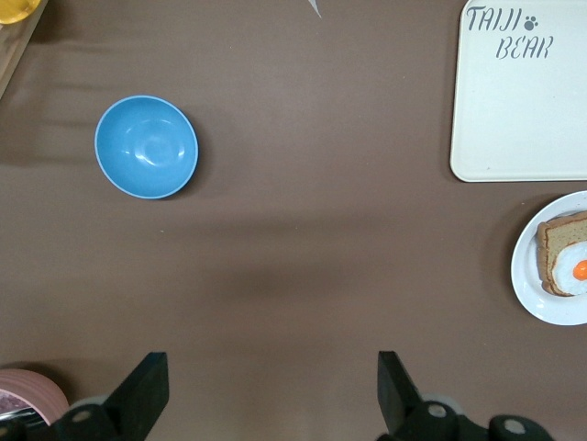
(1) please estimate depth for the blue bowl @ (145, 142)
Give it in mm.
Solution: Approx. 504 millimetres.
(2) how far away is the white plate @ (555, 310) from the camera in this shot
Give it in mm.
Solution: Approx. 582 millimetres.
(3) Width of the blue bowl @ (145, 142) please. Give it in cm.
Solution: Approx. 13.0 centimetres.
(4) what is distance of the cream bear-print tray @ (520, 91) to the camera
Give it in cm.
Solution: Approx. 52.2 centimetres.
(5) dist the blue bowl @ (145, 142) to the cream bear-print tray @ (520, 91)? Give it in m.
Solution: Approx. 0.553 metres.
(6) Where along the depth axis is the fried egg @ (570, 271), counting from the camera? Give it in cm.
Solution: Approx. 55.4 centimetres.
